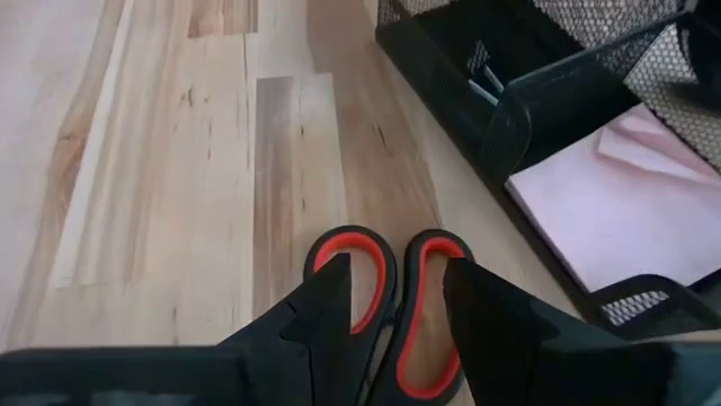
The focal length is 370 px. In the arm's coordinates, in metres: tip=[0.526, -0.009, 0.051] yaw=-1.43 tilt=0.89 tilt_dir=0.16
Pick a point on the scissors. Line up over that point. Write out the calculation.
Scissors: pixel (388, 296)
Where the gripper would land: (397, 302)
Error right in the picture ≈ -0.004 m
Error up in the picture ≈ 0.003 m
Picture right, in the arm's axes = (cos(yaw), sin(yaw)) = (cos(-1.43), sin(-1.43)) = (0.140, -0.990)
Picture up, in the arm's axes = (-sin(yaw), cos(yaw)) = (0.990, 0.140)
Move = error right × picture right + error up × picture up = -0.004 × (0.140, -0.990) + 0.003 × (0.990, 0.140) = (0.002, 0.004) m
New position = tip + move = (0.526, -0.009) + (0.002, 0.004) = (0.528, -0.005) m
Distance to move = √(0.002² + 0.004²) = 0.004 m
Already lined up (within 0.02 m)? 0.004 < 0.02, so yes
